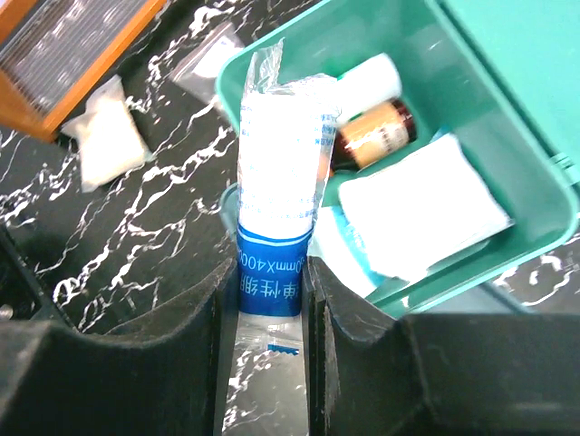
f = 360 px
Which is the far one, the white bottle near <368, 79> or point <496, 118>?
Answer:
the white bottle near <368, 79>
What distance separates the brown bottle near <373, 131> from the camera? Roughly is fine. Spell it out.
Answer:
twelve inches
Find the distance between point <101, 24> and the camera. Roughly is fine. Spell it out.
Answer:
eighteen inches
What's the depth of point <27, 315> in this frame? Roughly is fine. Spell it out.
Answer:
sixteen inches
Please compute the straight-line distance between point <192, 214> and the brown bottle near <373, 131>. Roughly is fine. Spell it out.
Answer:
eight inches
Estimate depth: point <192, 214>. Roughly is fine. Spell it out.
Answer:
fifteen inches
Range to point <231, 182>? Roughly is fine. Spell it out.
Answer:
fifteen inches
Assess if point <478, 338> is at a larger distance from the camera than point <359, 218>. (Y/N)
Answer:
N
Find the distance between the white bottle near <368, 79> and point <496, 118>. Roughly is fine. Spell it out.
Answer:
five inches
